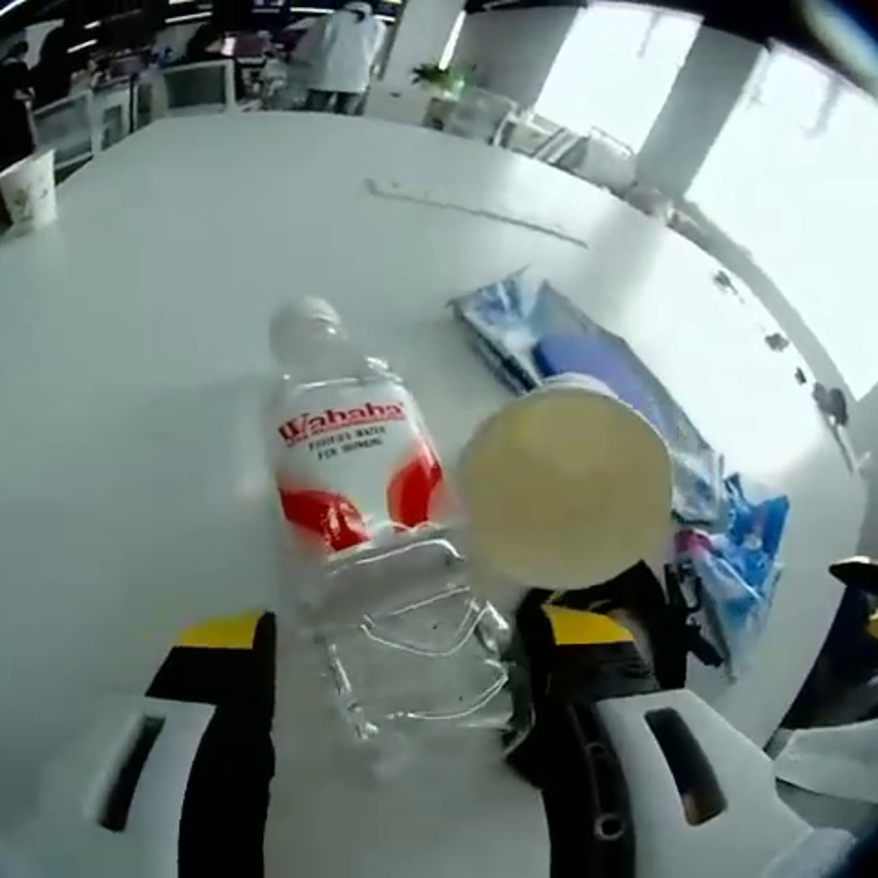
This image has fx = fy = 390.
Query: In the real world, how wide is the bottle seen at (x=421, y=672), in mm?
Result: 44 millimeters
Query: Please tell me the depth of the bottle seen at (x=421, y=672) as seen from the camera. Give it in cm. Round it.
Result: 12 centimeters
